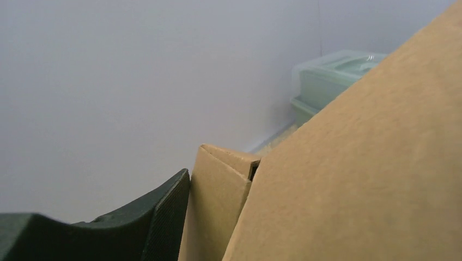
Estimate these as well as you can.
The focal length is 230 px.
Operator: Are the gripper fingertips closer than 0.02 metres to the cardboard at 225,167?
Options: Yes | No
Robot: No
